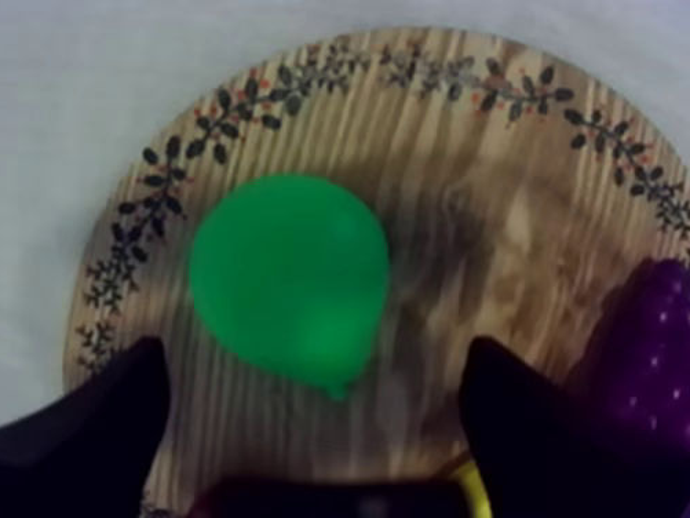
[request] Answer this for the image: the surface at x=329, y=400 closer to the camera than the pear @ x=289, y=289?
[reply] No.
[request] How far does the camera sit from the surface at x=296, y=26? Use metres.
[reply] Roughly 0.213 m.
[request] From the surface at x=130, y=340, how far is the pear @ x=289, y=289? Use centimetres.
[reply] Roughly 9.6 cm.
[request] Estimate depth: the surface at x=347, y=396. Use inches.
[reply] Roughly 9.0 in.
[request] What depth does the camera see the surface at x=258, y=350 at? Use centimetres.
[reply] Roughly 17.3 cm.
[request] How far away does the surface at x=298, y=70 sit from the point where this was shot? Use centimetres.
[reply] Roughly 20.6 cm.
